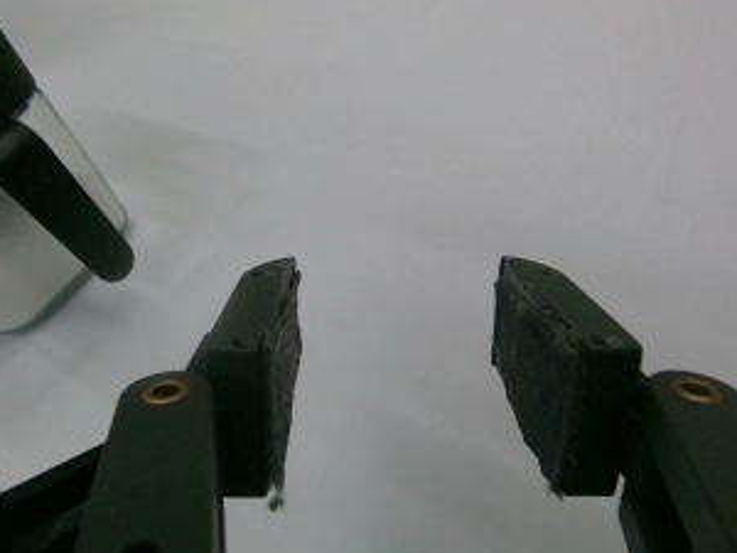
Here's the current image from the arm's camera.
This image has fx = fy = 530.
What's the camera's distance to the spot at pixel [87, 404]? about 0.175 m
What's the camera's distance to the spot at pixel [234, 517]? about 0.144 m
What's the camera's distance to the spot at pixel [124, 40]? about 0.352 m
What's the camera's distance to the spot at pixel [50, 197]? about 0.156 m
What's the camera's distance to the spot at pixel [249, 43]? about 0.315 m
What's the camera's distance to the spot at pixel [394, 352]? about 0.167 m
